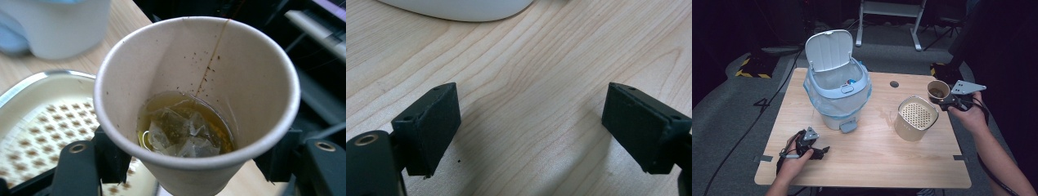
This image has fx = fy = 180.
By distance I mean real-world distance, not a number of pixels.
Measured point to point, the point at 19,107 and the point at 326,13 are 194 cm apart.
The distance from the camera to the point at 19,107 is 15 cm.
Along the camera's viewing axis, the point at 185,37 is 9 cm out.
